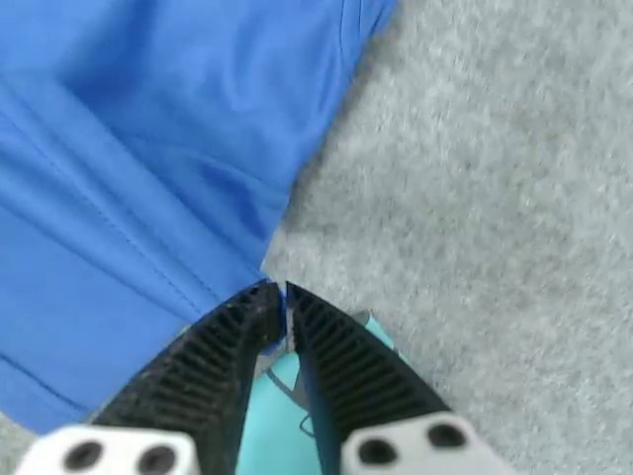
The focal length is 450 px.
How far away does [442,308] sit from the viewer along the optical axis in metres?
0.23

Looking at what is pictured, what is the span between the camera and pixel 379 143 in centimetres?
20.3

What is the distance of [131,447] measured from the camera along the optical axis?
0.238 feet

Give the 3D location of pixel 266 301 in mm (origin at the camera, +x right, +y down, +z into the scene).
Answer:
(-12, 19, 121)

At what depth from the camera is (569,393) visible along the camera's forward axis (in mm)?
258

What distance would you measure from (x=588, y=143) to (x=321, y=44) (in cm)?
14.5

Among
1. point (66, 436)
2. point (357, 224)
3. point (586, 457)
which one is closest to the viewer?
point (66, 436)

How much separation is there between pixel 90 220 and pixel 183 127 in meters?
0.05

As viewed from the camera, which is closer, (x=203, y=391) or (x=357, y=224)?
(x=203, y=391)

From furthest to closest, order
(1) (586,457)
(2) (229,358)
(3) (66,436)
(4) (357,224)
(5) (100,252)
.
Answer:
(1) (586,457) → (4) (357,224) → (5) (100,252) → (2) (229,358) → (3) (66,436)

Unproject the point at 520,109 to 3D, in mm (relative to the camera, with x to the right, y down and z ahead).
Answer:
(99, -57, 214)

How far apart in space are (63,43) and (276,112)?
79 millimetres

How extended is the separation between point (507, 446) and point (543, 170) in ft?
0.52

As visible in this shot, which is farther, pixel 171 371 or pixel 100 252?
pixel 100 252

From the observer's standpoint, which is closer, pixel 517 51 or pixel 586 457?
pixel 517 51

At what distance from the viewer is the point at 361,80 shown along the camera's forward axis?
19.6 centimetres

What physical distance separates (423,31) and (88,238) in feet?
0.54

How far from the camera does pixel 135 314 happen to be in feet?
0.62

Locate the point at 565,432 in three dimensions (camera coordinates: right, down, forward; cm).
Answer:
(15.0, 11.9, 26.4)

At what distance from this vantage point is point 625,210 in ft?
0.79

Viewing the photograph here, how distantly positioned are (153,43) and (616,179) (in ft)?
0.76

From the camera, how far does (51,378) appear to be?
18.7cm

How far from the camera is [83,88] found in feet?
0.55
